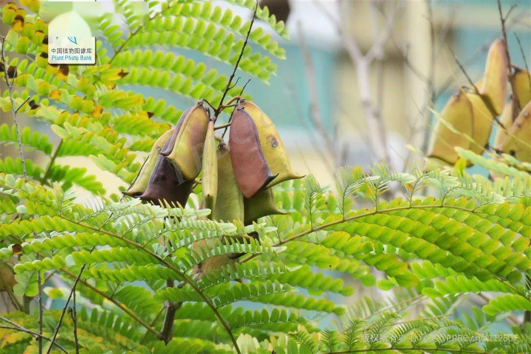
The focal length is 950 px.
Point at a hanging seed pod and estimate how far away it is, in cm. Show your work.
Position in the image: (210, 169)
Endpoints: (211, 120), (211, 217)
Size in pixels = 217 - 120 = 97 px
True size: about 7.6 cm
Depth = focal length * true size / size in pixels = 950 * 7.6 / 97 = 74.4 cm
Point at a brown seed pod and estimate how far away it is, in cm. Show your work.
Position in the image: (248, 154)
Endpoints: (238, 107), (255, 193)
Size in pixels = sqrt((255 - 238)^2 + (193 - 107)^2) = 88 px
True size: about 7.1 cm
Depth = focal length * true size / size in pixels = 950 * 7.1 / 88 = 76.6 cm
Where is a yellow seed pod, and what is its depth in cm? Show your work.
Position in the image: (270, 144)
Endpoints: (250, 101), (287, 179)
Size in pixels = sqrt((287 - 250)^2 + (179 - 101)^2) = 86 px
True size: about 7.1 cm
Depth = focal length * true size / size in pixels = 950 * 7.1 / 86 = 78.4 cm
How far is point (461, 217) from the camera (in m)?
0.830
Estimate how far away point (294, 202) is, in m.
1.040
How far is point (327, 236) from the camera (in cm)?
87.3
